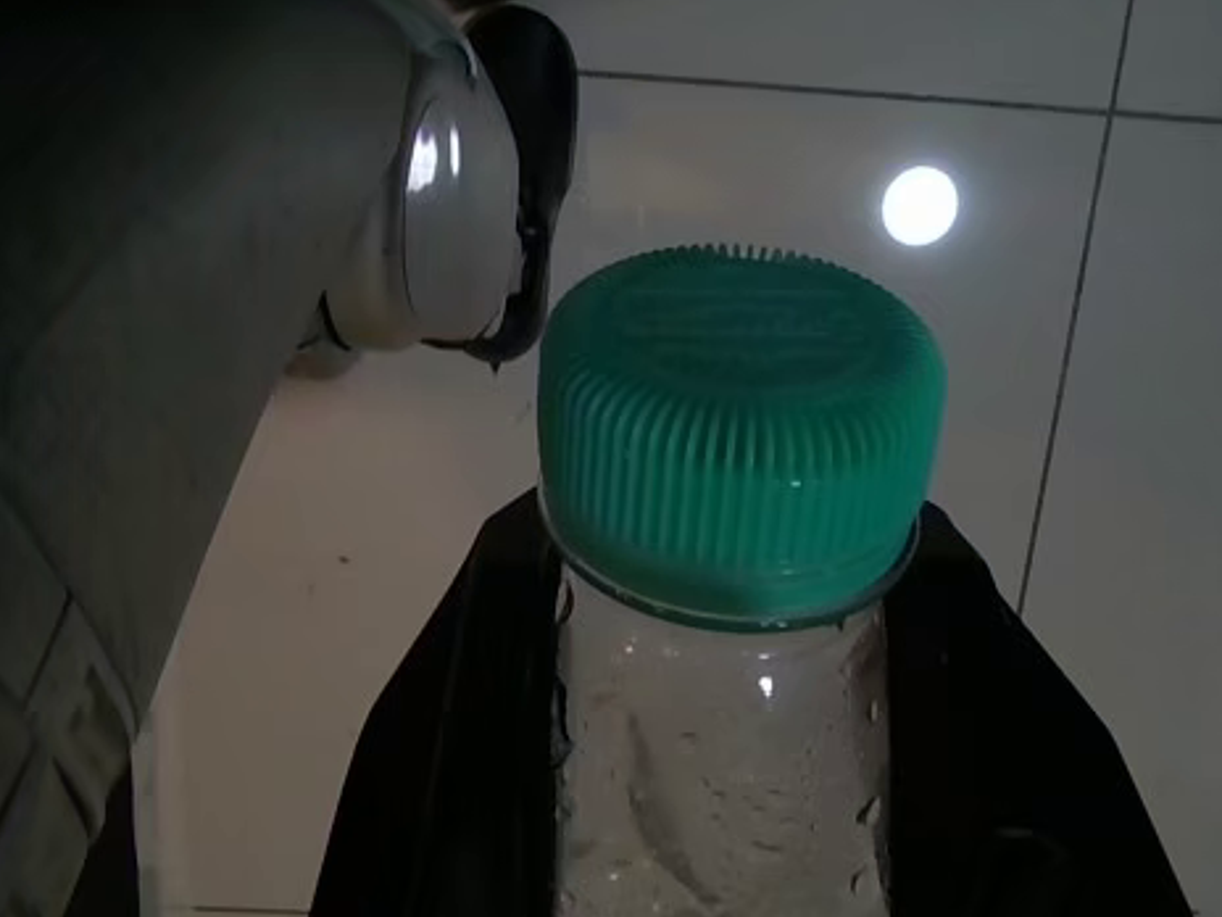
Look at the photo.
how wide is the green ribbed cap at pixel [743, 404], more than 1 cm? Answer yes or no.
Answer: Yes.
